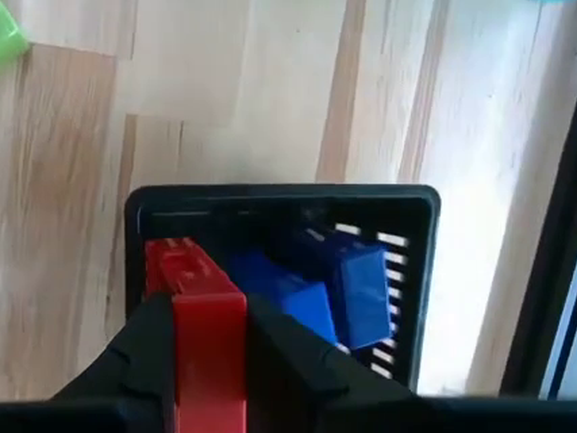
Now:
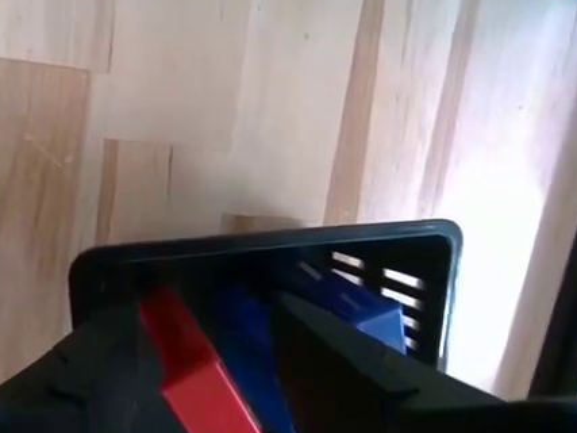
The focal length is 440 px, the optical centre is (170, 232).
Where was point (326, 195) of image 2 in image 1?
[316, 168]
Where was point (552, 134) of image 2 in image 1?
[520, 122]
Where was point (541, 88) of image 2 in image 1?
[508, 80]
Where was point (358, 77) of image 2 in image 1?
[343, 67]
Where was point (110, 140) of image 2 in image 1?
[130, 114]
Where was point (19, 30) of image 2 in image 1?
[60, 22]
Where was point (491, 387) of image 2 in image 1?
[471, 353]
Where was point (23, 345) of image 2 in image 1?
[53, 288]
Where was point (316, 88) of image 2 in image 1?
[307, 75]
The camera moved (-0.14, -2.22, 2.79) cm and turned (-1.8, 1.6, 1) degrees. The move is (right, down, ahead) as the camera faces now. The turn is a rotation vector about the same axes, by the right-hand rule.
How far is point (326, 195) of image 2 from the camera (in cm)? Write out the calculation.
Same point in image 1: (316, 168)
Lens distortion: small
Corrected for the turn = (316, 168) rotated by (1.8, -1.6, -1) degrees = (302, 152)
Parallax in y = 152 - 195 = -43 px
Pixels from centre = 152 - 232 = -80 px
Depth = (focal length * move down - pixels from centre * move ahead) / parallax = (440 * (-2.22) - (-80) * 2.79) / (-43) = (-976.8 - (-223.2)) / (-43) = -753.6 / (-43) = 17.5 cm
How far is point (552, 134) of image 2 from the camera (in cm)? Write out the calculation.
Same point in image 1: (520, 122)
Lens distortion: small
Corrected for the turn = (520, 122) rotated by (1.8, -1.6, -1) degrees = (501, 104)
Parallax in x = 501 - 552 = -51 px
Pixels from centre = 501 - 170 = 331 px
Depth = (focal length * move right - pixels from centre * move ahead) / parallax = (440 * (-0.14) - 331 * 2.79) / (-51) = (-61.6 - 923.49) / (-51) = -985.09 / (-51) = 19.3 cm
